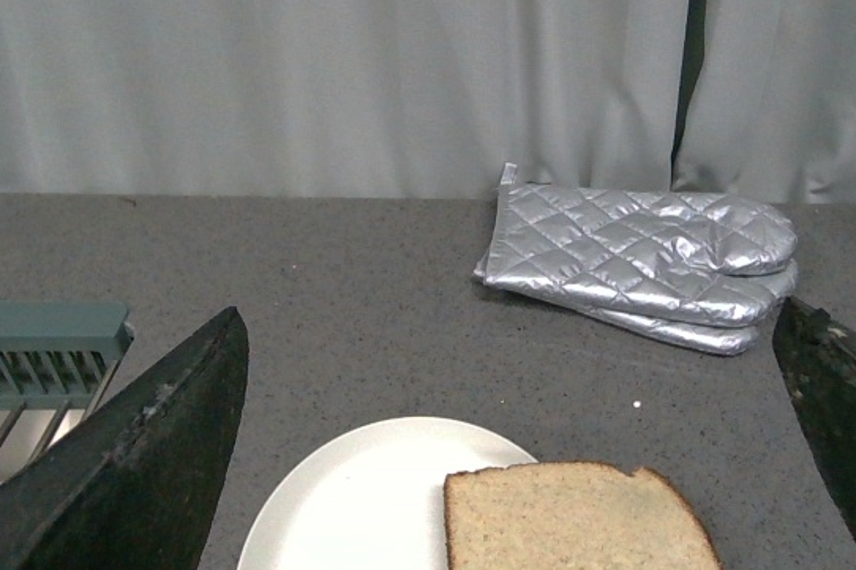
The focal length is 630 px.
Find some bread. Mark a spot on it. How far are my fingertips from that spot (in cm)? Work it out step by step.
Where the fingertips would meet: pixel (508, 322), depth ~ 10.2 cm
Bread: pixel (548, 518), depth ~ 33.6 cm
Forward = object depth - fingertip depth = 33.6 - 10.2 = 23.4 cm
Right of the fingertips ~ 4.5 cm
Down from the fingertips ~ 14.8 cm
Total distance = sqrt(forward**2 + right**2 + down**2) = sqrt(23.4**2 + 4.5**2 + 14.8**2) = 28.1 cm
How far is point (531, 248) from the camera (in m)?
0.518
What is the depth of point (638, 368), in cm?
46.0
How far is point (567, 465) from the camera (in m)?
0.361
